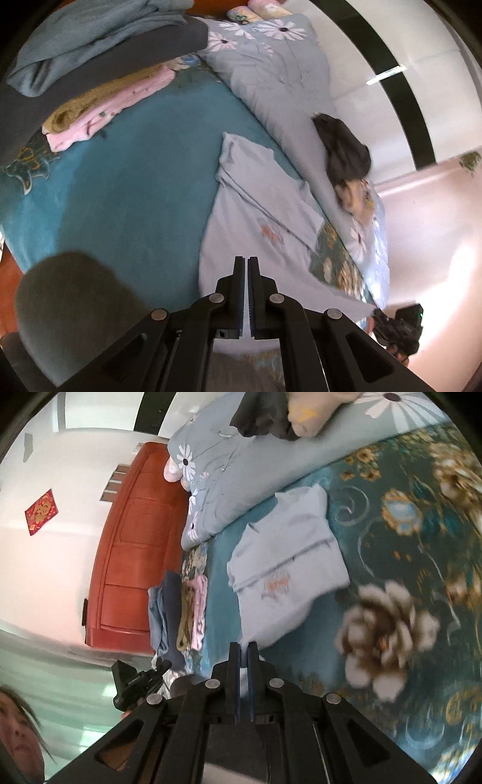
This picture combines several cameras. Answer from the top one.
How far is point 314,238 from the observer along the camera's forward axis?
541 millimetres

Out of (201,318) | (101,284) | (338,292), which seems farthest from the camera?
(338,292)

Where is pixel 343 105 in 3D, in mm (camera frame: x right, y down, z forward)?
(974, -1018, 1403)

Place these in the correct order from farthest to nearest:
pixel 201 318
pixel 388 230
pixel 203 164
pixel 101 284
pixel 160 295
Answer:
pixel 388 230 > pixel 203 164 > pixel 160 295 > pixel 101 284 > pixel 201 318

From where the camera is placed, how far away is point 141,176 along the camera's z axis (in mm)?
285

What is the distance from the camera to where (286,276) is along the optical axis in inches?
16.90

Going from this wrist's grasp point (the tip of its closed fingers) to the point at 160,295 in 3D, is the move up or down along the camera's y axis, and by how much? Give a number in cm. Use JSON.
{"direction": "down", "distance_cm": 10.6}

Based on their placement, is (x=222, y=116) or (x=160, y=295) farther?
(x=222, y=116)

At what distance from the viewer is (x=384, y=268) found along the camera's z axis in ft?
3.33

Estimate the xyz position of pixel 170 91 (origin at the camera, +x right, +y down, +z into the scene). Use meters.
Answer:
(-0.181, -0.291, 0.358)

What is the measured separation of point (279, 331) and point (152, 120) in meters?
0.40

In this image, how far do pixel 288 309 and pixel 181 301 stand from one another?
0.27 metres

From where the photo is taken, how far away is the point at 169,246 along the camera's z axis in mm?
292

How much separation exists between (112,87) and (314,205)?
620mm

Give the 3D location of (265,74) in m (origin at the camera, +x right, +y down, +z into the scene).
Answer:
(0.081, -0.513, 0.563)

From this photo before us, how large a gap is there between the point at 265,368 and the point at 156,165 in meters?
0.52

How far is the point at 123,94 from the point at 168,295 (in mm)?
363

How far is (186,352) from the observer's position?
47 millimetres

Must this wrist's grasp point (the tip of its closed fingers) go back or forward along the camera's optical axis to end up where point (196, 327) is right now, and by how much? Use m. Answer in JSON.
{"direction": "back", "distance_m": 0.071}

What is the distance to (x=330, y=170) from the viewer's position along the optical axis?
678mm

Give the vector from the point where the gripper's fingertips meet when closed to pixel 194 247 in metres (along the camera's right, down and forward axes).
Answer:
(-0.089, 0.032, 0.191)

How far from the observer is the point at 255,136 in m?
0.52

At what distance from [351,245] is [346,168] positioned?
13.10 inches

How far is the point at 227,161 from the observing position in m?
0.40

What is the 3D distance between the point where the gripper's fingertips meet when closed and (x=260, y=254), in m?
0.28

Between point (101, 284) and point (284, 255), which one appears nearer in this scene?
point (101, 284)

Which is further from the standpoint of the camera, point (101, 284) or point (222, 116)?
point (222, 116)
